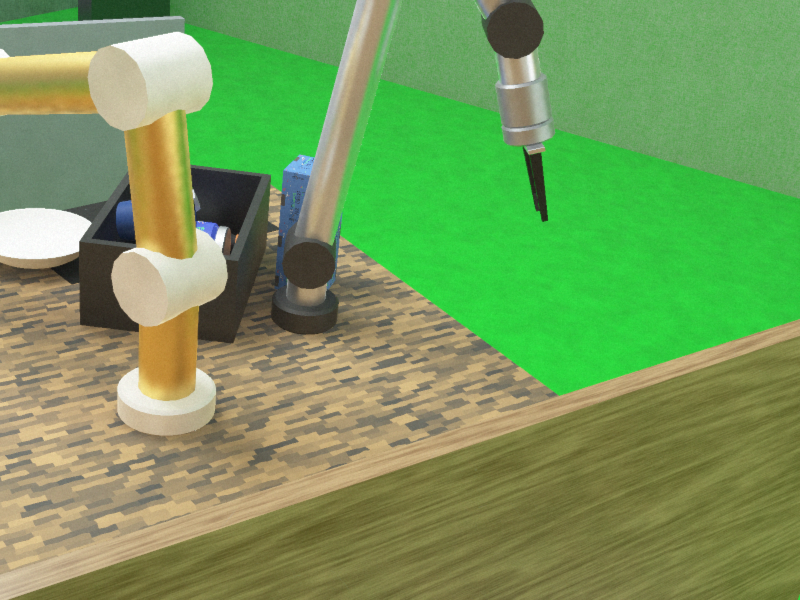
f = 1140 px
<question>Now determine: point column 467, row 152 or point column 540, row 207, which is farther from the camera?</question>
<answer>point column 467, row 152</answer>
<question>Next, the distance between point column 194, row 382 and the bowl at column 40, row 237. [metres]</question>
<answer>about 0.51 meters</answer>
<question>how far away is the bowl at column 40, row 237 from the camera in this shot
[metres]</question>
<answer>about 1.67 meters</answer>
<question>please estimate depth for point column 194, row 382
[metres]</question>
<answer>about 1.30 meters</answer>
<question>Please report the distance between the lens and point column 187, row 171. [metres]</question>
<answer>about 1.19 meters</answer>
<question>Point column 397, row 51 or point column 37, row 227: which one is farther away from the camera?</question>
<answer>point column 397, row 51</answer>
<question>Measure the straight-line distance from point column 540, row 207 to point column 187, row 171. [metres]</question>
<answer>about 0.49 meters</answer>
<question>Give me the depth of point column 521, row 207. [metres]</question>
<answer>about 3.87 meters</answer>
